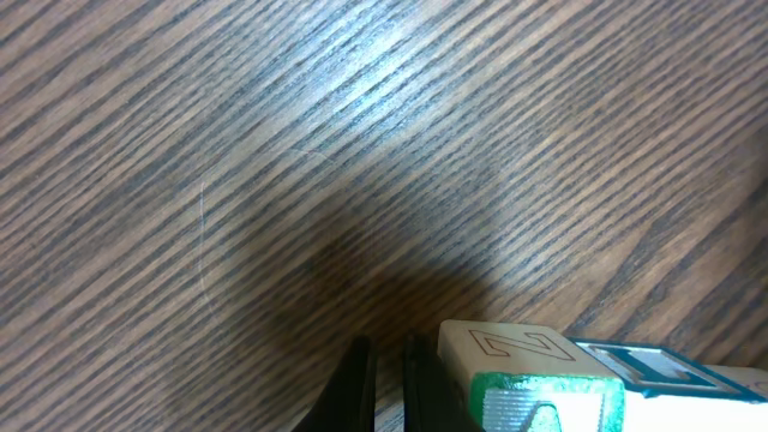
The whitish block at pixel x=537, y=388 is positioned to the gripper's right.
